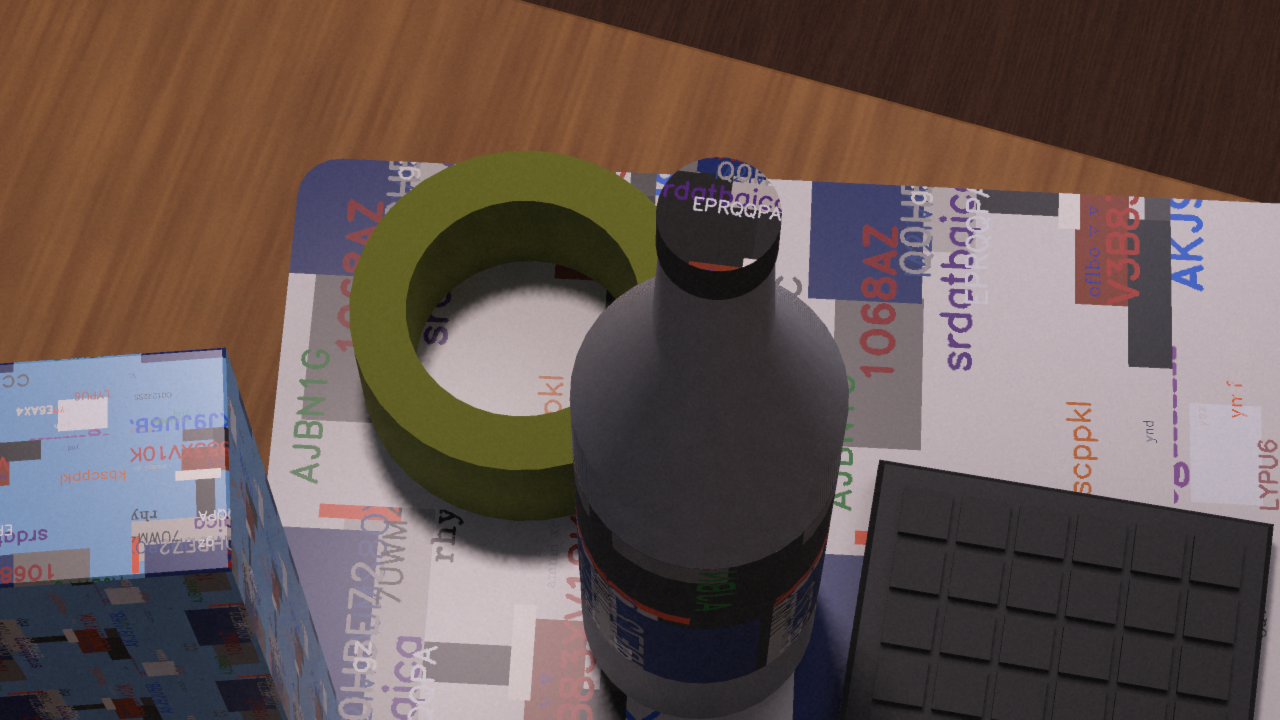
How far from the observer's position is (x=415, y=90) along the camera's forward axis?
1095 mm

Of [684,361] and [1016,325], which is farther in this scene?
[1016,325]

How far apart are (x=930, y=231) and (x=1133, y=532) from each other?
13.0 centimetres

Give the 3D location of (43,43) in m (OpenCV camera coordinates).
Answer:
(-0.210, -0.112, 1.103)

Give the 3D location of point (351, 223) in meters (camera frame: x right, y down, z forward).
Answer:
(-0.099, -0.047, 1.075)

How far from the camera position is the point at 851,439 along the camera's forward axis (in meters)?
1.044

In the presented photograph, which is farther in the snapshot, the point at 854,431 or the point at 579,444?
the point at 854,431

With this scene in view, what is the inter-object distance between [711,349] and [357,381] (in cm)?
29.4

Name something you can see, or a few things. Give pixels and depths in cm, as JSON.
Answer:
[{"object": "bottle", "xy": [706, 457], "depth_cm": 81.7}]

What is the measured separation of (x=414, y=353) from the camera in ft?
3.295

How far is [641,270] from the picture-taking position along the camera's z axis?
101.5 centimetres

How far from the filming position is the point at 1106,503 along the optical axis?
40.18 inches

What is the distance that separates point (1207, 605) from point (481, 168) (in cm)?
27.5

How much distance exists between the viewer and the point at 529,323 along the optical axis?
1061mm

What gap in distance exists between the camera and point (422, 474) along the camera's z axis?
102.5 cm

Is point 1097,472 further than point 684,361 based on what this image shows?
Yes

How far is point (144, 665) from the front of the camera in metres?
0.775

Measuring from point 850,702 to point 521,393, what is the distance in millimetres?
155
